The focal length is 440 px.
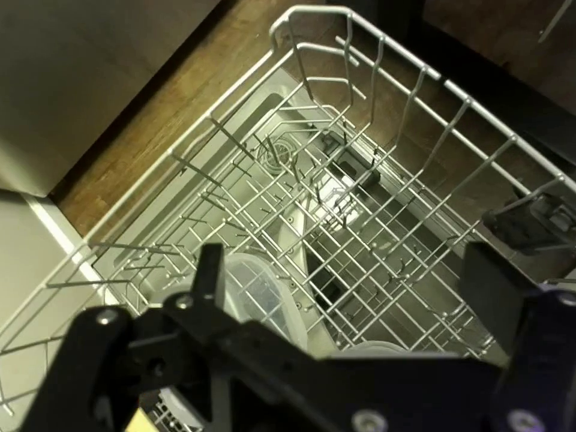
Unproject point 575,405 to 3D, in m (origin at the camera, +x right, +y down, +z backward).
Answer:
(0.048, 0.032, -0.077)

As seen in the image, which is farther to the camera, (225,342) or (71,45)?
(71,45)

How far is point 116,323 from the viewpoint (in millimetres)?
104

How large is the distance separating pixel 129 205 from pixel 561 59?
108.5 centimetres

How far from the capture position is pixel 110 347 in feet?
0.316

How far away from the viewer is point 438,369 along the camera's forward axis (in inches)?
3.79

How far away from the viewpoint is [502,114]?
1020 millimetres

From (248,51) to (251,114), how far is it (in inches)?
12.42

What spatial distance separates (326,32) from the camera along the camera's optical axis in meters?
1.113

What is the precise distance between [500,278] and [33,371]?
2.307 feet

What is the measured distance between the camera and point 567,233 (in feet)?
1.235

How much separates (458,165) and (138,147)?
2.640 ft

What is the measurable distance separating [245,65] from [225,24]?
0.130 metres

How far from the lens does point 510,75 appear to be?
3.342 feet

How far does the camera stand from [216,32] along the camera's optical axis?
1161 millimetres

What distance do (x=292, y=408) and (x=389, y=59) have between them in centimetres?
114.6

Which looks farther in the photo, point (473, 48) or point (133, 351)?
point (473, 48)

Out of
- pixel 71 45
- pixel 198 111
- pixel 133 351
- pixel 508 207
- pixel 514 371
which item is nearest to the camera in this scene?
pixel 514 371

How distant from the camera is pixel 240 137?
0.916 metres

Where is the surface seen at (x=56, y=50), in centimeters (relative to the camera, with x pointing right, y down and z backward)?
(-45.3, -32.3, -83.5)

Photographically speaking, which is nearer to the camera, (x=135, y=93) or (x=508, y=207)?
(x=508, y=207)

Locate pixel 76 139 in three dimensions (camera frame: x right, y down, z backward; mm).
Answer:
(-515, -186, -1043)

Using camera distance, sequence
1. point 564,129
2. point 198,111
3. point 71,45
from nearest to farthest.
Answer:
point 71,45 < point 564,129 < point 198,111
